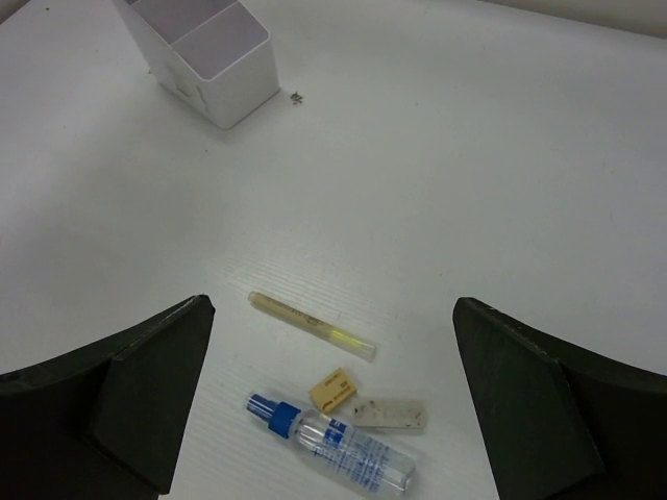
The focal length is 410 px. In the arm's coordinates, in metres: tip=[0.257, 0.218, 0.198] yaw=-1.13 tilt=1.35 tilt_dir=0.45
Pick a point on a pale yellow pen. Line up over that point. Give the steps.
Pale yellow pen: at (357, 346)
Going straight down, the gripper lands at: (348, 392)
Gap right in the image: about 0.008 m
Gap up in the image: about 0.038 m
Image right, in the arm's axes = (cos(yaw), sin(yaw)) = (cos(-1.13), sin(-1.13)) = (0.427, -0.904)
Image up, in the arm's axes = (-sin(yaw), cos(yaw)) = (0.904, 0.427)
Move = gap right * image right + gap up * image up = 0.008 * (0.427, -0.904) + 0.038 * (0.904, 0.427) = (0.038, 0.009) m
Goal = tip + move = (0.257, 0.218) + (0.038, 0.009) = (0.295, 0.227) m
Length of the move = sqrt(0.038^2 + 0.009^2) = 0.039 m
Lined up before the move (within 0.02 m)? 0.039 >= 0.02, so no
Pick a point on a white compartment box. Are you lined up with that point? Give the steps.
White compartment box: at (206, 49)
Going straight down, the gripper lands at: (348, 392)
Gap right in the image: about -0.143 m
Gap up in the image: about 0.339 m
Image right, in the arm's axes = (cos(yaw), sin(yaw)) = (cos(-1.13), sin(-1.13)) = (0.427, -0.904)
Image up, in the arm's axes = (-sin(yaw), cos(yaw)) = (0.904, 0.427)
Move = gap right * image right + gap up * image up = -0.143 * (0.427, -0.904) + 0.339 * (0.904, 0.427) = (0.245, 0.274) m
Goal = tip + move = (0.257, 0.218) + (0.245, 0.274) = (0.502, 0.492) m
Length of the move = sqrt(0.245^2 + 0.274^2) = 0.368 m
Lined up (within 0.02 m)? 0.368 >= 0.02, so no
